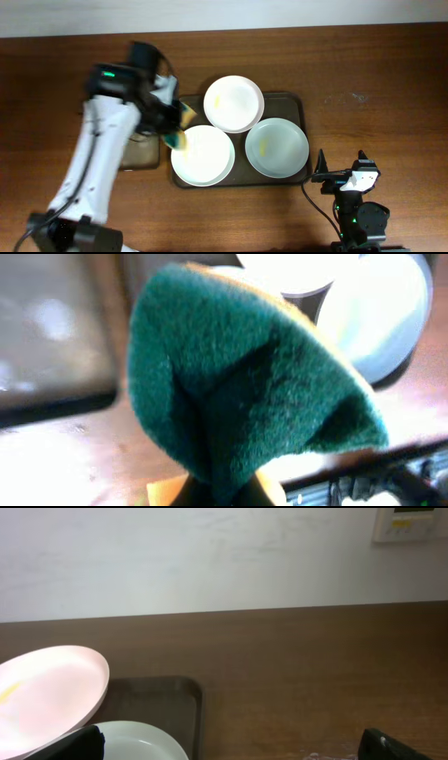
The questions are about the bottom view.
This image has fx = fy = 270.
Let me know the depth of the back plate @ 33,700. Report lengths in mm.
374
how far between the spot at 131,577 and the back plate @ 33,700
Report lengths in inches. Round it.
12
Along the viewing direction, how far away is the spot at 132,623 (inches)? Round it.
23
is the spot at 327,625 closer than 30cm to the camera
No.
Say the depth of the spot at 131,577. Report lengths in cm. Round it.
59
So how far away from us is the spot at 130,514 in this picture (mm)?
530
